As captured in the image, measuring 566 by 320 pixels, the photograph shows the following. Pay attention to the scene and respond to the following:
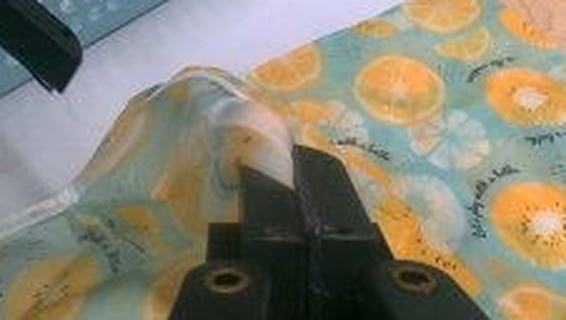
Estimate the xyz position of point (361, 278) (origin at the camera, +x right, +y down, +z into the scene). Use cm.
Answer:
(1.1, 1.6, 7.6)

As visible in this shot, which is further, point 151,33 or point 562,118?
point 151,33

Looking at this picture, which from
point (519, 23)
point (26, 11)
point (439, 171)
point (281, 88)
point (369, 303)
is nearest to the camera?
point (369, 303)

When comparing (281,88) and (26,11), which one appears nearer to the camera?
(26,11)

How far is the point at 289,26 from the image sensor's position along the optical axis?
36.7cm

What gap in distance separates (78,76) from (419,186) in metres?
0.221

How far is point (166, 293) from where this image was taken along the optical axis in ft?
0.813

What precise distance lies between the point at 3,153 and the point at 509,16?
0.318m

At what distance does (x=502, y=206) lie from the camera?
0.886 ft

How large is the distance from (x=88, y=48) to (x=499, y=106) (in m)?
0.258

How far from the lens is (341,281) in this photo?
79 millimetres

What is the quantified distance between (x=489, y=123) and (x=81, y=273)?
22.1cm

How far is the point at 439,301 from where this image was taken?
6.8 centimetres

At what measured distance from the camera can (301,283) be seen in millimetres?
81

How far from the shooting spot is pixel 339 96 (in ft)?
1.039

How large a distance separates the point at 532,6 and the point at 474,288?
243 millimetres

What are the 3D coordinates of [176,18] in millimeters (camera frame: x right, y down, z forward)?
(-75, -99, 376)

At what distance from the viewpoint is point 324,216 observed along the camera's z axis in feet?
0.279

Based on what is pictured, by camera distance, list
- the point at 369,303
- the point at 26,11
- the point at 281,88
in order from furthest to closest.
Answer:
the point at 281,88
the point at 26,11
the point at 369,303

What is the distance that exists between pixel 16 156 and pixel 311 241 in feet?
0.902

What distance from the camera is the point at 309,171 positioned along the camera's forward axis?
0.100 meters

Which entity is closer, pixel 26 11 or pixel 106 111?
pixel 26 11

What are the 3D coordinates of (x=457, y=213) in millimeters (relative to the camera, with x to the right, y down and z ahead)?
(83, 26, 269)
